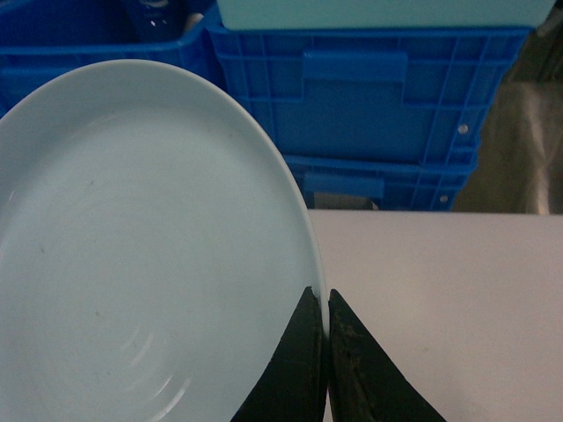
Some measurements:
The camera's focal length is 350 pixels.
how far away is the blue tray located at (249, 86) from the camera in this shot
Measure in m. Roughly 0.402 metres.
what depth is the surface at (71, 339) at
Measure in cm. It's about 13.5 centimetres away.
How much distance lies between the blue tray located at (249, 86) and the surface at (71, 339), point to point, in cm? Roughly 33.5 centimetres in a straight line.
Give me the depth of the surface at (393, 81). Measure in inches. Roughly 14.4 inches from the viewpoint.
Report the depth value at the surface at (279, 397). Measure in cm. 6.2 centimetres from the camera.
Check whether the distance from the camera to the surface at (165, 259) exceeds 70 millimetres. yes
